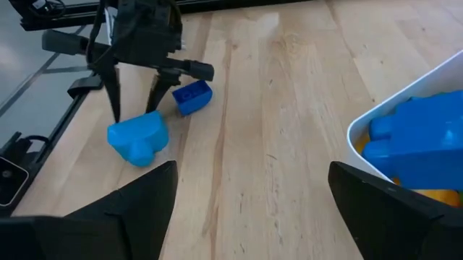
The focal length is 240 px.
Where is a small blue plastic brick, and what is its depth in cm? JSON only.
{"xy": [192, 96], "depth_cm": 31.0}
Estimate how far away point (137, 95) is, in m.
0.359
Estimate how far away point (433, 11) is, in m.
0.404
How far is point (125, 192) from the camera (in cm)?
7.3
